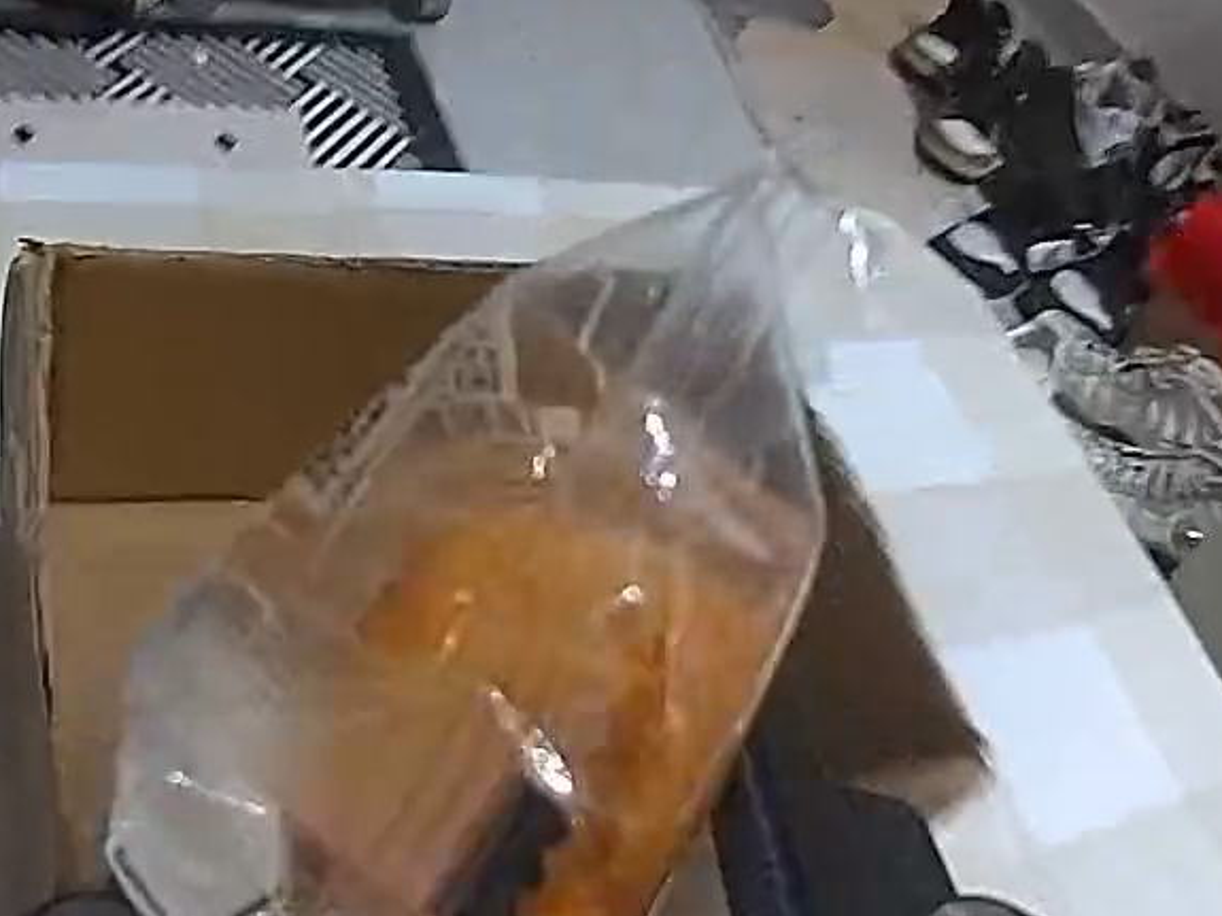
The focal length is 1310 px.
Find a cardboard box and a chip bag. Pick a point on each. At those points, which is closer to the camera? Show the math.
Cardboard box: at (164, 379), depth: about 36.5 cm
Chip bag: at (436, 734), depth: about 8.4 cm
Depths: 8.4 < 36.5
Closer: chip bag
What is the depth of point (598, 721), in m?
0.089
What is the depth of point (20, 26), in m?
1.424
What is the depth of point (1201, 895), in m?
0.425
